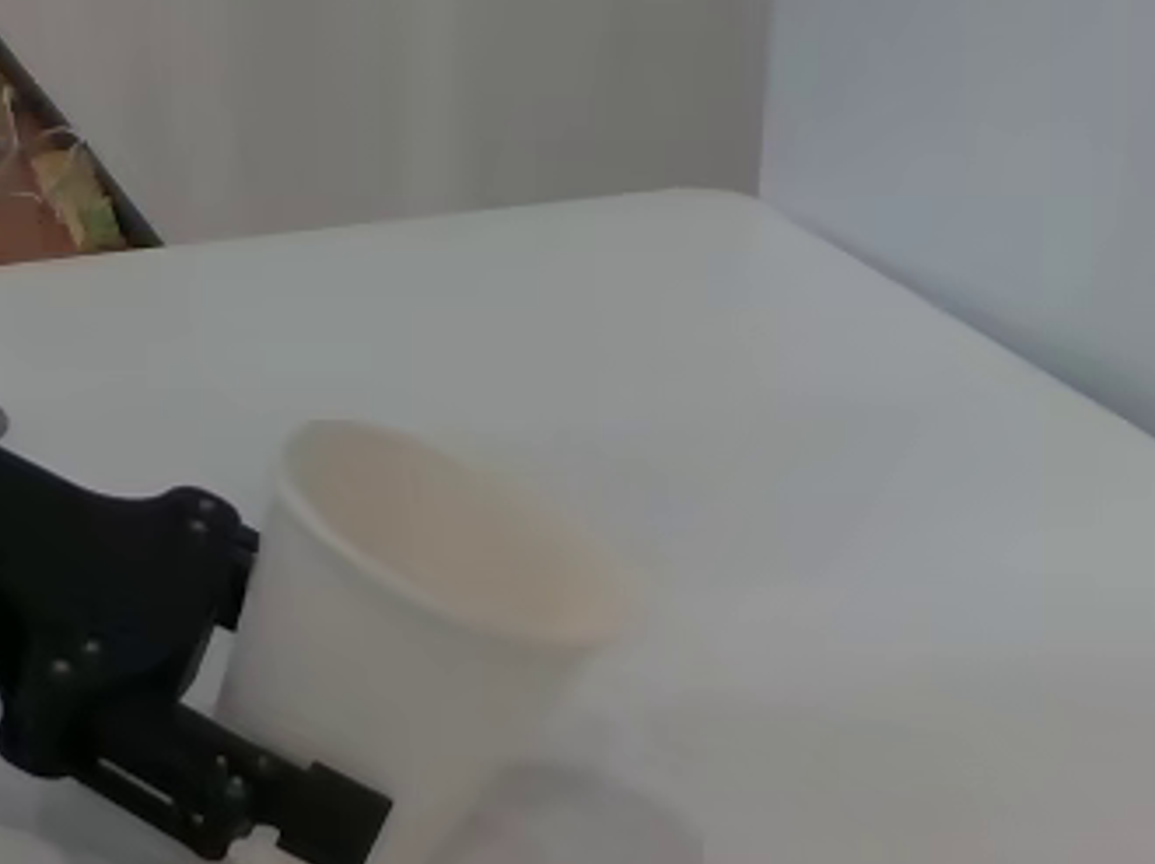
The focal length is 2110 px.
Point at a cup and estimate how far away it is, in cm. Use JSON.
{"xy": [425, 610], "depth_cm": 37.9}
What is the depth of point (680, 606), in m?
0.535
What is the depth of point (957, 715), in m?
0.491
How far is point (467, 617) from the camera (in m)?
0.380
